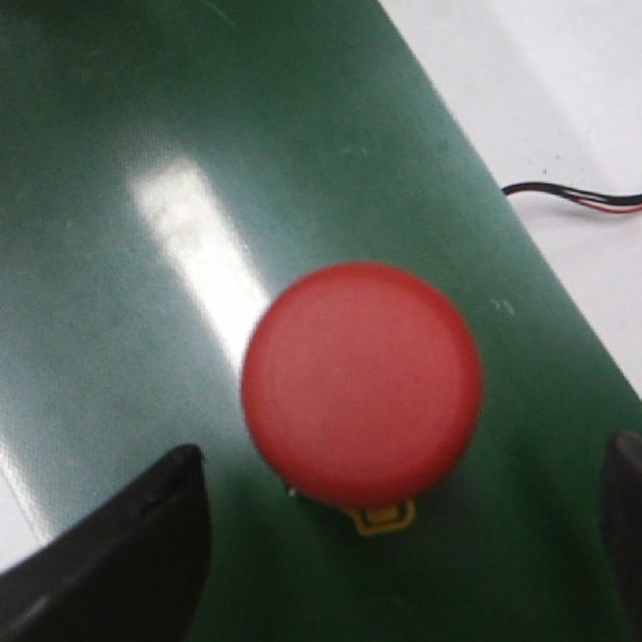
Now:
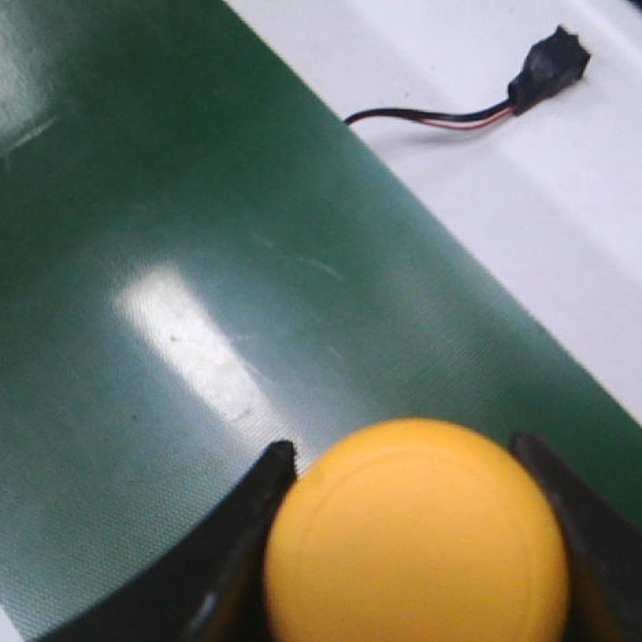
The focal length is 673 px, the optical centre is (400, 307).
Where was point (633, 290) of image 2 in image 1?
out of view
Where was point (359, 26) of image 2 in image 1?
[519, 69]
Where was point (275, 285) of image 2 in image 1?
hidden
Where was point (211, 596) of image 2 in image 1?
on the gripper
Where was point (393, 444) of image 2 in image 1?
moved
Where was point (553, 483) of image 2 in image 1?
on the gripper
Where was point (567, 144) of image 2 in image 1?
out of view
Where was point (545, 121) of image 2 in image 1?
out of view
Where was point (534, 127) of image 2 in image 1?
out of view
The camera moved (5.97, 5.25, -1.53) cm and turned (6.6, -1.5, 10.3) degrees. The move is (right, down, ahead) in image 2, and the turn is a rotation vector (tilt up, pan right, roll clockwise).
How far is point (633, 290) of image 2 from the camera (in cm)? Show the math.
Match in image 1: out of view, so can't triangulate
Depth by eye ≈ 27.0 cm
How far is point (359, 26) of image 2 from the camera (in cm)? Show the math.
Match in image 1: (519, 69)
Lens distortion: small
Corrected for the turn = (519, 69) rotated by (-6.6, 1.5, -10.3) degrees = (496, 134)
Parallax in x = 496 − 359 = 137 px
Pixels from centre = 496 − 400 = 96 px
Depth = (focal length × move right − pixels from centre × move ahead) / parallax = (673 × 5.97 − 96 × (-1.53)) / 137 = (4017.81 − (-146.88)) / 137 = 4164.69 / 137 = 30.4 cm
